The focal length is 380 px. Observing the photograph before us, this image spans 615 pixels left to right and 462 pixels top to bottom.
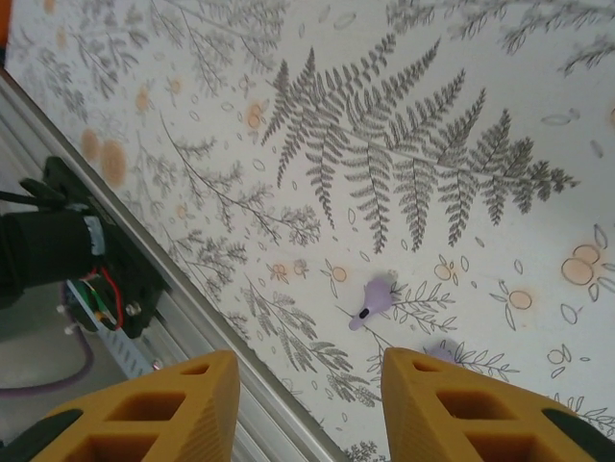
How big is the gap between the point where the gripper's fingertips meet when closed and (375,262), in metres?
0.112

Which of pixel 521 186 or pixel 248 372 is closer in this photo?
pixel 521 186

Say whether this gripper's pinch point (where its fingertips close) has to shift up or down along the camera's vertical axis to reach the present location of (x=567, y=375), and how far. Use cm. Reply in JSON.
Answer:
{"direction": "down", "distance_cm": 2.6}

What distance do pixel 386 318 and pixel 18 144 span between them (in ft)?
1.505

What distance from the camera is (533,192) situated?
0.155 m

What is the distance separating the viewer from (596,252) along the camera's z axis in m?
0.145

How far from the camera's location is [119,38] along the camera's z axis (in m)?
0.298

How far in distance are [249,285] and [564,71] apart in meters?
0.199

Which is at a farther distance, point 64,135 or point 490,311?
point 64,135

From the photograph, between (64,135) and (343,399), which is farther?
(64,135)

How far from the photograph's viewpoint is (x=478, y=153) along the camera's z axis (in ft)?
0.540

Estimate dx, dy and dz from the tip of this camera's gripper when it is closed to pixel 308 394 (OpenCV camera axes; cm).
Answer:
(0.0, 6.7, 14.0)

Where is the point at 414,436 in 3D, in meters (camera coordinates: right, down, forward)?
(0.019, 0.037, 0.068)

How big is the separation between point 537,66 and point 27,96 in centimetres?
47.8

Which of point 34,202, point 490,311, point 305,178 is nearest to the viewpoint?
point 490,311

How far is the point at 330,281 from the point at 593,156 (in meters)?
0.133

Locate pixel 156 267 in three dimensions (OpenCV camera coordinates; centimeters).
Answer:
(-12.4, 3.0, 30.8)

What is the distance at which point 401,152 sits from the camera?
18.4cm

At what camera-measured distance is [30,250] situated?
28.2 cm

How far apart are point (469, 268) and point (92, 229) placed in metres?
0.300

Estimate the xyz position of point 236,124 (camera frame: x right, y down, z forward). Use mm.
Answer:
(-45, -67, 240)

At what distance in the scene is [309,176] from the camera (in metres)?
0.214

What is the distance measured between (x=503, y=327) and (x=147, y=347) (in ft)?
0.933

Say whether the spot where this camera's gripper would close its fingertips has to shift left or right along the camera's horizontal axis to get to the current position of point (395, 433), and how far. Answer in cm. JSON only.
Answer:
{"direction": "right", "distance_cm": 1.8}

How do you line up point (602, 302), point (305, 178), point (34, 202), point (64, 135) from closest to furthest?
point (602, 302) < point (305, 178) < point (34, 202) < point (64, 135)

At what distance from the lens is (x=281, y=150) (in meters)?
0.223

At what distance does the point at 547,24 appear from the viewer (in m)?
0.145
